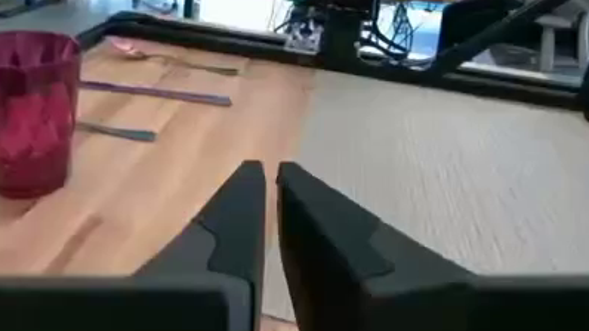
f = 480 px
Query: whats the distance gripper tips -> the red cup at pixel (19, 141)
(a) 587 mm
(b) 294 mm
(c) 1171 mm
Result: b
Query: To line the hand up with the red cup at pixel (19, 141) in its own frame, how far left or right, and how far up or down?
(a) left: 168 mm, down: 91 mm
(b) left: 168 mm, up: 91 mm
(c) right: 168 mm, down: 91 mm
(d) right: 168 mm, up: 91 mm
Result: a
